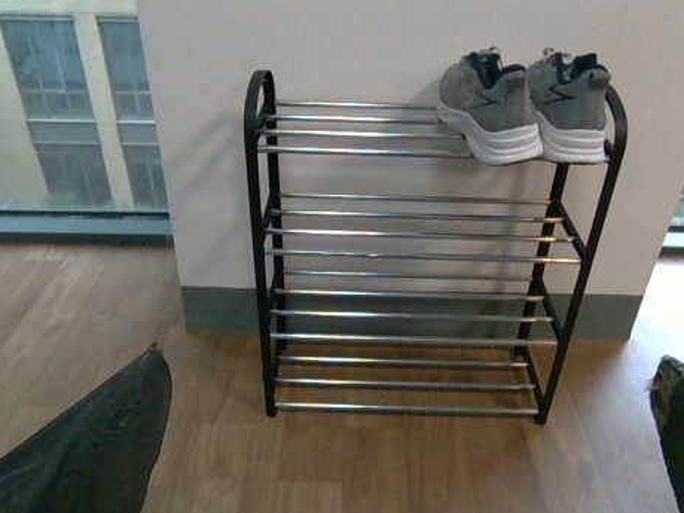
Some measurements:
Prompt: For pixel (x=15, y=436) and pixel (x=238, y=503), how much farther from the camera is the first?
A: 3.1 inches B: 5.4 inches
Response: B

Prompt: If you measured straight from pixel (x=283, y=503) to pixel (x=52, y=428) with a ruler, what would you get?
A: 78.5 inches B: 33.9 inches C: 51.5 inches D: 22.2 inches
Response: B

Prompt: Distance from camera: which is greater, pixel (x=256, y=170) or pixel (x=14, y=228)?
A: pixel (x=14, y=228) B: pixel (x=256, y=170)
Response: A

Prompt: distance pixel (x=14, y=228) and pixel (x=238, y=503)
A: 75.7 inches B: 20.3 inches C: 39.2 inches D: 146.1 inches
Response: C

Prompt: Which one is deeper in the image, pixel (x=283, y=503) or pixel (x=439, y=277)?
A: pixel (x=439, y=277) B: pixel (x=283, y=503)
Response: A

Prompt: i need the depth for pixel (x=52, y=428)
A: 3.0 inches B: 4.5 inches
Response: A

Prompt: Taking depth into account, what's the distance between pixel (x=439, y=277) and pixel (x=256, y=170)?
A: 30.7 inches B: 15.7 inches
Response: B

